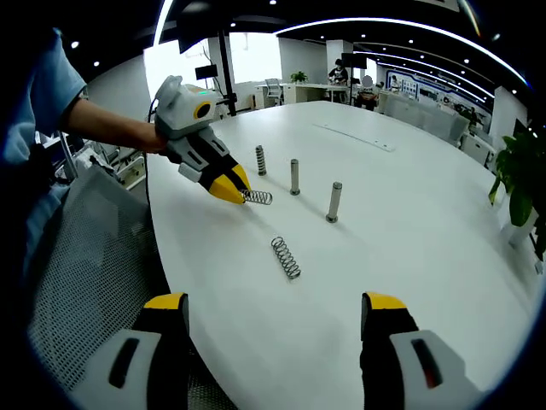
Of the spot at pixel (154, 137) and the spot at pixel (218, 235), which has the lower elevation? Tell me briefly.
The one that's lower is the spot at pixel (218, 235).
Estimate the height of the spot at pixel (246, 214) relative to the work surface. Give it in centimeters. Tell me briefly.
The spot at pixel (246, 214) is 0.0 centimeters above the work surface.
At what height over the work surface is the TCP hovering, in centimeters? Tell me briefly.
To bring its tips level with the work surface, the hand must descend 4.8 centimeters.
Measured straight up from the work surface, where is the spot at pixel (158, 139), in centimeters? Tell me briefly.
Measured up from the work surface, the spot at pixel (158, 139) is at 12.9 centimeters.
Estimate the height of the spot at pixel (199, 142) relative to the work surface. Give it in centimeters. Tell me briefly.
The spot at pixel (199, 142) is 10.3 centimeters above the work surface.
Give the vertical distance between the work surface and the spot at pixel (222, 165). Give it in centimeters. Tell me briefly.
The spot at pixel (222, 165) is 6.9 centimeters above the work surface.
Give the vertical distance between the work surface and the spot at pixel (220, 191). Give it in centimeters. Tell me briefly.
The spot at pixel (220, 191) is 5.2 centimeters above the work surface.
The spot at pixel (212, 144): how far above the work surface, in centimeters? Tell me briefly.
Measured up from the work surface, the spot at pixel (212, 144) is at 9.6 centimeters.
